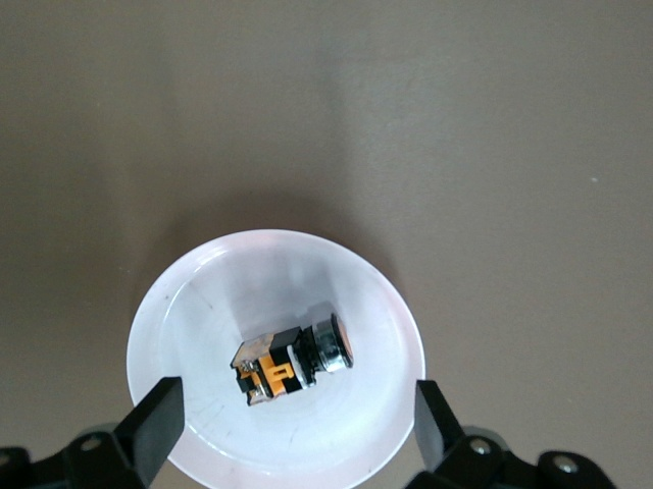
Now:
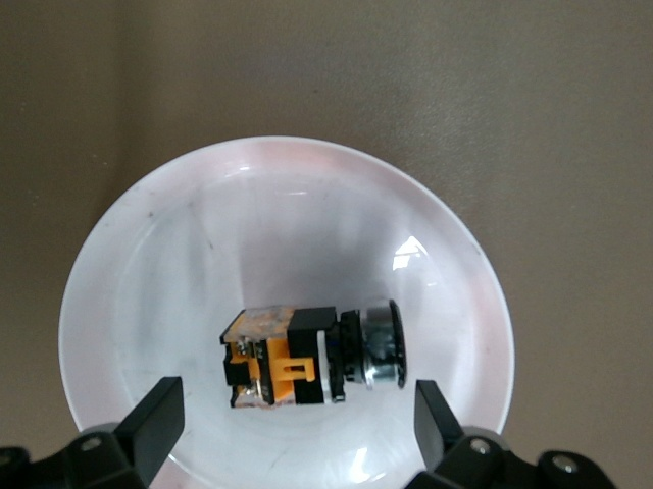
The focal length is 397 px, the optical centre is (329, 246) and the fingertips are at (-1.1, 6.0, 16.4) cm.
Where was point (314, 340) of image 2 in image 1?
[286, 352]
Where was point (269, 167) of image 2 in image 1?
[234, 250]
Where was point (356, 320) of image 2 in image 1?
[311, 332]
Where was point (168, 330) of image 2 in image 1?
[198, 368]
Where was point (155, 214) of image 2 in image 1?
[170, 296]
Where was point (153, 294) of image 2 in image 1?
[182, 347]
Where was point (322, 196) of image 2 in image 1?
[273, 258]
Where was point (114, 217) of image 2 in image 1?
[145, 306]
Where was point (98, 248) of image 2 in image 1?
[139, 328]
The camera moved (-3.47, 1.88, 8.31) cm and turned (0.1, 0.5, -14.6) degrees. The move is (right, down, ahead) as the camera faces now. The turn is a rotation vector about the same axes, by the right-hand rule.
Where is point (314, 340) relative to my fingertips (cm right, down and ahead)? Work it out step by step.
In image 1: (286, 352)
Lens distortion: small
Corrected for the turn = (286, 352) rotated by (-0.1, -0.5, 14.6) degrees = (257, 338)
Shift in x = 257 - 314 = -57 px
Pixels from centre = 257 - 329 = -72 px
Depth = (focal length * move right - pixels from centre * move ahead) / shift = (397 * (-3.47) - (-72) * 8.31) / (-57) = (-1377.59 - (-598.32)) / (-57) = -779.27 / (-57) = 13.7 cm
Right of the camera = (x - centre x) * depth / focal length = (314 - 329) * 13.7 / 397 = -0.5 cm
Down from the camera = (y - centre y) * depth / focal length = (340 - 246) * 13.7 / 397 = 3.2 cm
Offset = (right, down, depth) - fingertips = (-0.5, 3.2, 13.7) - (-1.1, 6.0, 16.4) = (0.6, -2.8, -2.7) cm
Between the fingers? no
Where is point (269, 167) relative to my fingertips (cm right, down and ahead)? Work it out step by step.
In image 1: (234, 250)
Lens distortion: small
Corrected for the turn = (234, 250) rotated by (-0.1, -0.5, 14.6) degrees = (232, 226)
Shift in y = 226 - 167 = 59 px
Pixels from centre = 226 - 246 = -20 px
Depth = (focal length * move down - pixels from centre * move ahead) / shift = (397 * 1.88 - (-20) * 8.31) / 59 = (746.36 - (-166.2)) / 59 = 912.56 / 59 = 15.5 cm
Right of the camera = (x - centre x) * depth / focal length = (269 - 329) * 15.5 / 397 = -2.3 cm
Down from the camera = (y - centre y) * depth / focal length = (167 - 246) * 15.5 / 397 = -3.1 cm
Offset = (right, down, depth) - fingertips = (-2.3, -3.1, 15.5) - (-1.1, 6.0, 16.4) = (-1.2, -9.1, -0.9) cm
Between the fingers? no
